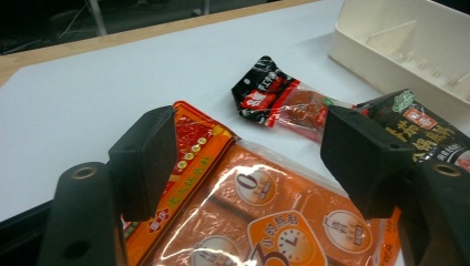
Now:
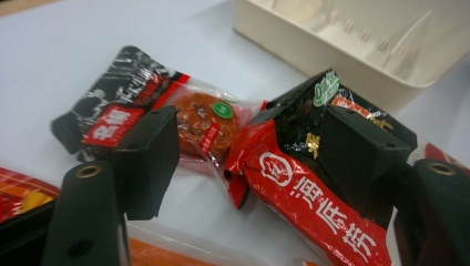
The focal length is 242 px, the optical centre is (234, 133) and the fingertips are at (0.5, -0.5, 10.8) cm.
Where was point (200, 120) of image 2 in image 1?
[314, 105]
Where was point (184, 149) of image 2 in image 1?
[302, 120]
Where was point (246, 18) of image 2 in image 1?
[343, 48]
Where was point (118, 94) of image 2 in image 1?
[256, 84]
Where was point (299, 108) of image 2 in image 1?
[381, 110]
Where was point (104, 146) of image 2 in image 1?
[255, 110]
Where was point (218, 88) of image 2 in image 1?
[320, 92]
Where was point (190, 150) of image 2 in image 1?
[307, 121]
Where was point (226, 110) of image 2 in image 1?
[330, 103]
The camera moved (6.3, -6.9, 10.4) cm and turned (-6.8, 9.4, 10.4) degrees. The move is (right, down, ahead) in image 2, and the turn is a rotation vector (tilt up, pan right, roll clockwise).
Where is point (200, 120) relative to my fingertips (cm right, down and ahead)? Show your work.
Same point in image 1: (314, 105)
Lens distortion: small
Corrected for the turn = (314, 105) rotated by (6.8, -9.4, -10.4) degrees = (265, 67)
Shift in x = 265 - 200 = 65 px
Pixels from centre = 265 - 234 = 31 px
Depth = (focal length · move right - pixels from centre · move ahead) / shift = (242 · 6.3 - 31 · 10.4) / 65 = (1524.6 - 322.4) / 65 = 1202.2 / 65 = 18.5 cm
Right of the camera = (x - centre x) · depth / focal length = (200 - 234) · 18.5 / 242 = -2.6 cm
Down from the camera = (y - centre y) · depth / focal length = (120 - 133) · 18.5 / 242 = -1.0 cm
From the fingertips = (right, down, depth) - fingertips = (-2.6, -1.0, 18.5) - (0.5, -0.5, 10.8) = (-3.1, -0.5, 7.7) cm
If I closed now, would that point be between the fingertips? no
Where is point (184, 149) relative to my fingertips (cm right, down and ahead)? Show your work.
Same point in image 1: (302, 120)
Lens distortion: small
Corrected for the turn = (302, 120) rotated by (6.8, -9.4, -10.4) degrees = (256, 83)
Shift in x = 256 - 184 = 72 px
Pixels from centre = 256 - 234 = 22 px
Depth = (focal length · move right - pixels from centre · move ahead) / shift = (242 · 6.3 - 22 · 10.4) / 72 = (1524.6 - 228.8) / 72 = 1295.8 / 72 = 18.0 cm
Right of the camera = (x - centre x) · depth / focal length = (184 - 234) · 18.0 / 242 = -3.7 cm
Down from the camera = (y - centre y) · depth / focal length = (149 - 133) · 18.0 / 242 = 1.2 cm
From the fingertips = (right, down, depth) - fingertips = (-3.7, 1.2, 18.0) - (0.5, -0.5, 10.8) = (-4.2, 1.7, 7.2) cm
If I closed now, would that point be between the fingertips? no
